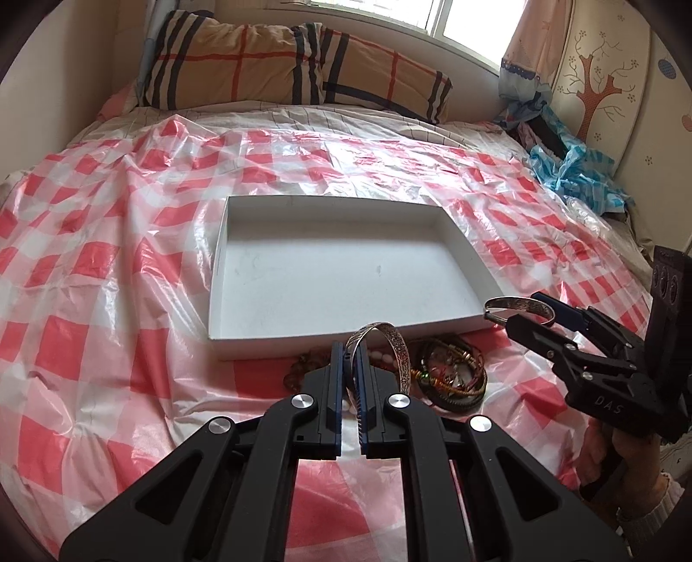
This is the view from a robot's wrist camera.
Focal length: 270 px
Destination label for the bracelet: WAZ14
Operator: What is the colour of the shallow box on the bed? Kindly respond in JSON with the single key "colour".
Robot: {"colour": "white"}
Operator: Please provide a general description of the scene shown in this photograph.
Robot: The photograph shows a bed covered with a checked plastic sheet, with two plaid pillows at the far end beneath a window. An empty shallow box rests on the sheet, with a pile of bracelets and beads in front of it. Two dark grippers are visible, one in the foreground and one held by a hand at the right, each with a metallic bangle at its jaws.
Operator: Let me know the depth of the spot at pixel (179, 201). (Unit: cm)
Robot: Roughly 31.9 cm from the viewpoint.
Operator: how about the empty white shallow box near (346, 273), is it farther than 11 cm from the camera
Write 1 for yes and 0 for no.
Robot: 1
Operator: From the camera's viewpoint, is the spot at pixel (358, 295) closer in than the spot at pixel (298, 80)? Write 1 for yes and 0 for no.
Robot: 1
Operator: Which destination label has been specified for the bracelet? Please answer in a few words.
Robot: The label is WAZ14.
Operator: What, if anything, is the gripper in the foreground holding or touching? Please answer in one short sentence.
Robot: The foreground gripper is holding a silver-coloured patterned bangle.
